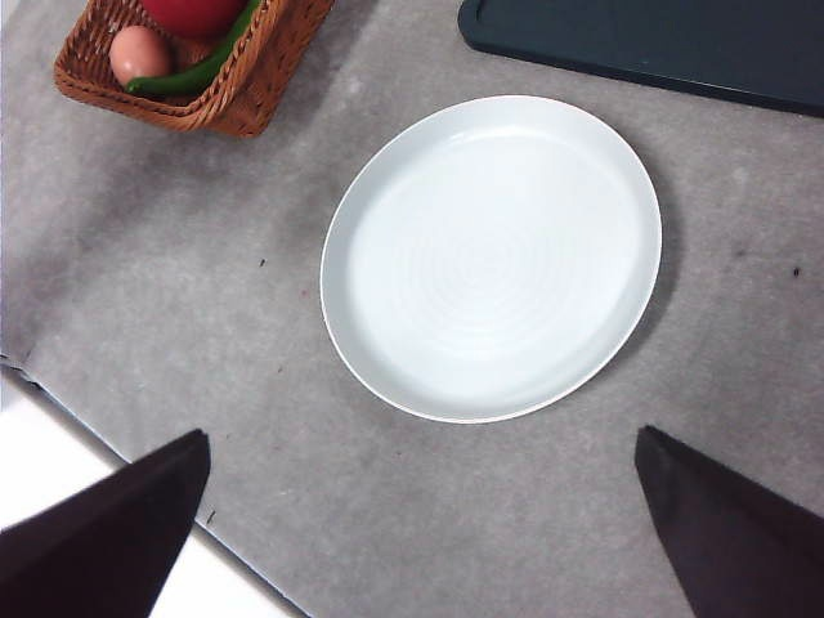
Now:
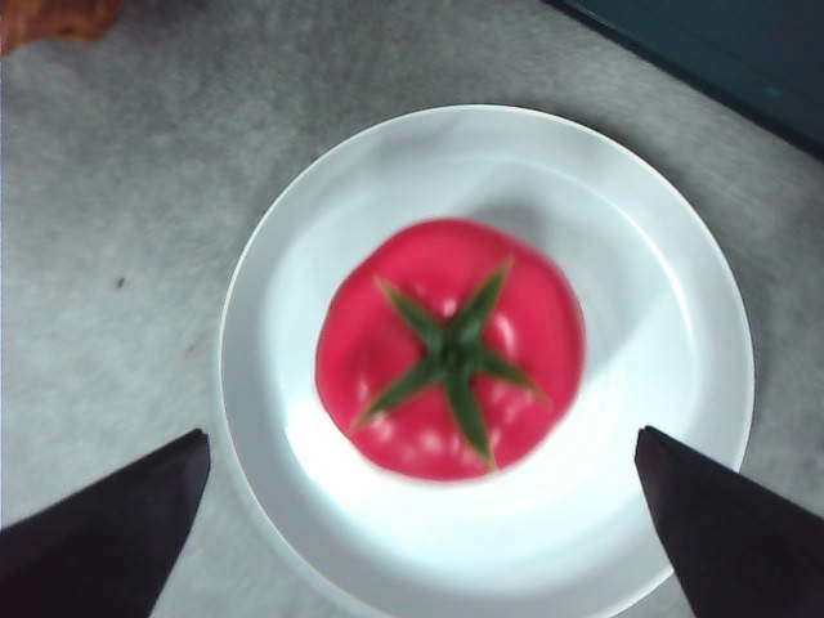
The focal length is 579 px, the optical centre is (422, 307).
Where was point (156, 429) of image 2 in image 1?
[279, 349]
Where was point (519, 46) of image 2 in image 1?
[497, 81]
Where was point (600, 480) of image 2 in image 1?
[581, 312]
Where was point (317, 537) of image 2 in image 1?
[386, 386]
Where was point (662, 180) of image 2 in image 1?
[582, 113]
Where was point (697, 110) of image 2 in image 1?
[606, 86]
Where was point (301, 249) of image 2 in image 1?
[373, 211]
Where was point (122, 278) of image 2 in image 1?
[263, 260]
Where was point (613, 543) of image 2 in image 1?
[595, 349]
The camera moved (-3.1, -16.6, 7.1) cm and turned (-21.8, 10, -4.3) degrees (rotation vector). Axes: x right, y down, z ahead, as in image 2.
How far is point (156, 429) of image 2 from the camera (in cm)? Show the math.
Match in image 1: (279, 349)
Lens distortion: small
Without the rotation = (279, 349) rotated by (21.8, -10, 4.3) degrees = (160, 101)
Disparity in y = 101 - 429 = -328 px
Pixels from centre = 101 - 307 = -206 px
Depth = (focal length · move down - pixels from centre · move ahead) / disparity = (579 · (-16.6) - (-206) · 7.1) / (-328) = (-9611.4 - (-1462.6)) / (-328) = -8148.8 / (-328) = 24.8 cm
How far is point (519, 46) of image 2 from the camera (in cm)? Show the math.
Match in image 1: (497, 81)
Lens distortion: small
Without the rotation = (497, 81) rotated by (21.8, -10, 4.3) degrees = (432, -225)
Disparity in y = -225 - 46 = -271 px
Pixels from centre = -225 - 307 = -532 px
Depth = (focal length · move down - pixels from centre · move ahead) / disparity = (579 · (-16.6) - (-532) · 7.1) / (-271) = (-9611.4 - (-3777.2)) / (-271) = -5834.2 / (-271) = 21.5 cm
